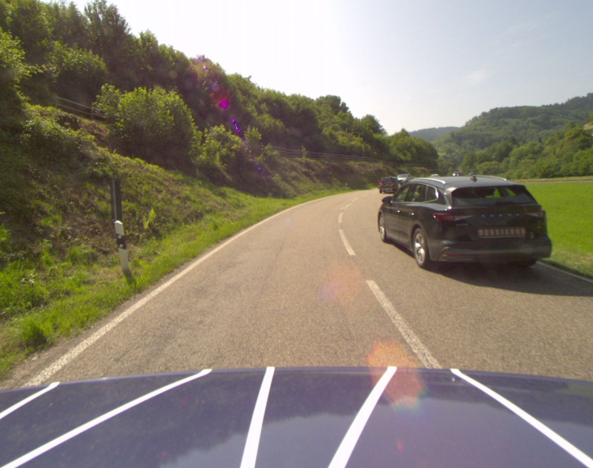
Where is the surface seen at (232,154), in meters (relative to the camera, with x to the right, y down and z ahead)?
(-5.21, -6.36, 27.98)

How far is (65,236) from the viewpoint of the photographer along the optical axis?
6.76m

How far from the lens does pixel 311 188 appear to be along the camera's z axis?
34.6m

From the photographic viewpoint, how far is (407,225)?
6.95 metres

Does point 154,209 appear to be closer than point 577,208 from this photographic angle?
No

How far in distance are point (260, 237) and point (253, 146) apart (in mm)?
20784

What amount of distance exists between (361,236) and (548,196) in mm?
6124

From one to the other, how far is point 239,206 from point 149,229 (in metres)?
7.38

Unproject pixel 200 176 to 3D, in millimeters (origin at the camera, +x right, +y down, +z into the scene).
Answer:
(-5567, -3279, 19873)

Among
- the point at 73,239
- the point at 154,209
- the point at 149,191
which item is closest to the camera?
the point at 73,239

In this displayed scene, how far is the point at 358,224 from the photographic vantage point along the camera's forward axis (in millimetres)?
13197

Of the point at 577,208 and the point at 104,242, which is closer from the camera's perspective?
the point at 577,208

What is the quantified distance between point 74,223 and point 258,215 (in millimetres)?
9411

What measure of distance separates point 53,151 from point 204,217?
17.1ft

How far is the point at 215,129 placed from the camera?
95.5 ft

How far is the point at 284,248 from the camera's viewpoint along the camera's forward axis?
365 inches

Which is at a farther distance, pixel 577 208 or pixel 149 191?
pixel 149 191

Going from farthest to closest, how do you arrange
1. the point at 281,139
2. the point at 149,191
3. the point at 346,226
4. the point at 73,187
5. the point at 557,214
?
1. the point at 281,139
2. the point at 346,226
3. the point at 149,191
4. the point at 73,187
5. the point at 557,214

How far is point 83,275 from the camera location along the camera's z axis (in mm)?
6099

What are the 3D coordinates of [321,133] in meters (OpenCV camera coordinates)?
(3.76, -16.11, 55.86)

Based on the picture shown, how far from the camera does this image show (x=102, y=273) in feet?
21.1

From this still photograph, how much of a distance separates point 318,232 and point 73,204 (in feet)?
22.0

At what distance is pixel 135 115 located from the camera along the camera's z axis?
16.0 m
